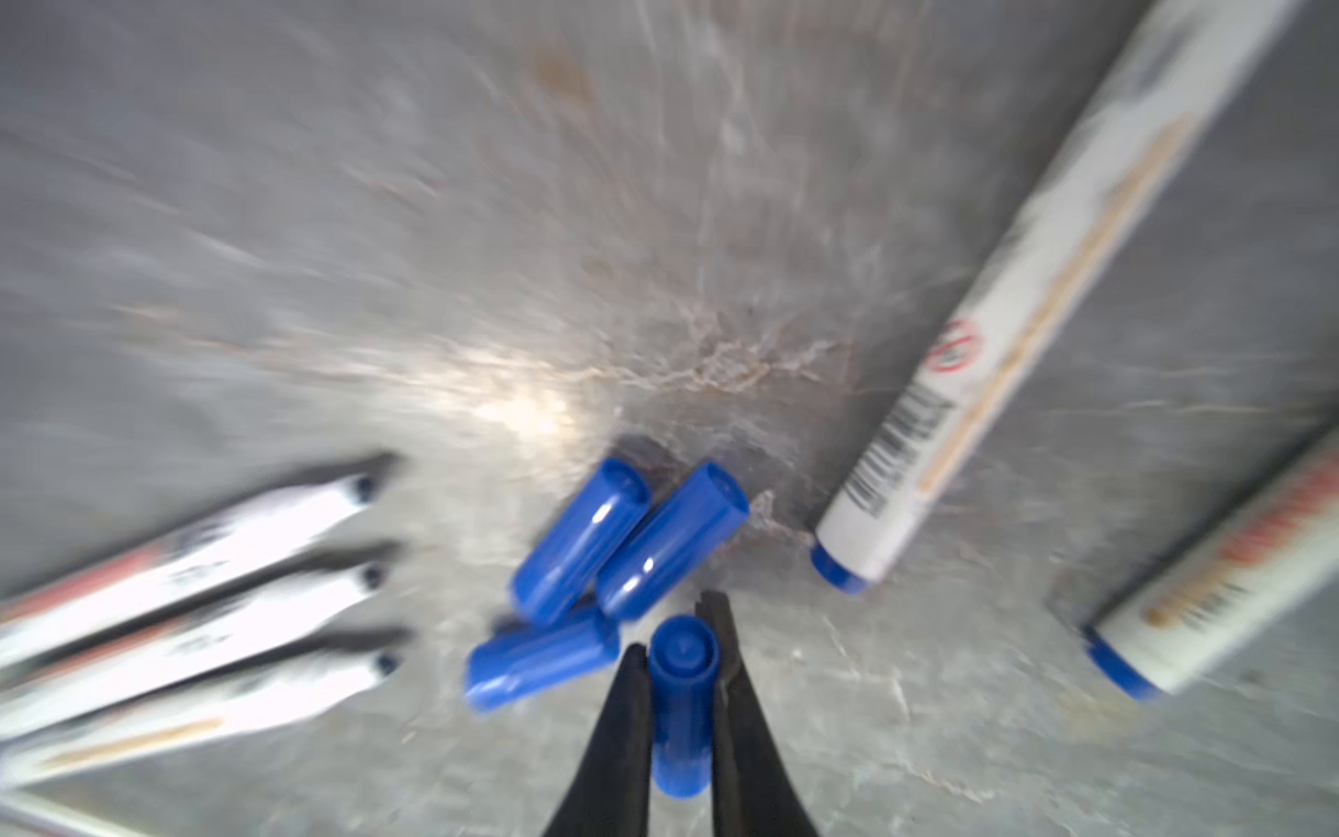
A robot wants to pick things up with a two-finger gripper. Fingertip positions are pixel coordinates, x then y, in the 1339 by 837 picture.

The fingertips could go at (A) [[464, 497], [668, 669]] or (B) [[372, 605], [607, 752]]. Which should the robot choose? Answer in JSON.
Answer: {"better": "A", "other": "slips"}

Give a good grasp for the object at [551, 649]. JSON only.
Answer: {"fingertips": [[497, 503], [673, 635]]}

